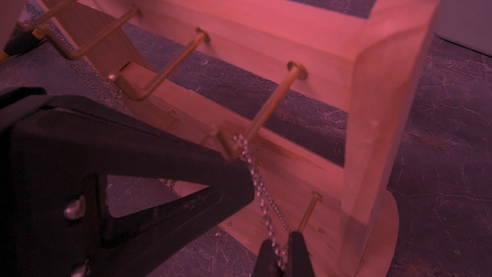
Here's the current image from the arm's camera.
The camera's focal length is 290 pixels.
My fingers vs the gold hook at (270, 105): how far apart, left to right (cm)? Left 0.3 centimeters
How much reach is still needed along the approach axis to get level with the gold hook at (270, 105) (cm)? 0.7 centimeters
